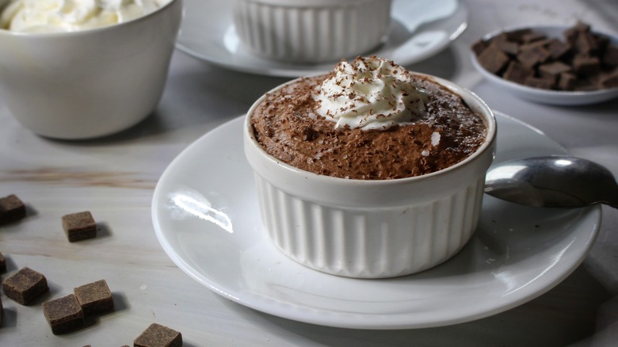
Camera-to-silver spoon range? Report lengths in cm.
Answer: 40 cm
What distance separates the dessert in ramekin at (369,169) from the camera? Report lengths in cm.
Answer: 36 cm
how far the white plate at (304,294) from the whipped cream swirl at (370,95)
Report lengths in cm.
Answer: 8 cm
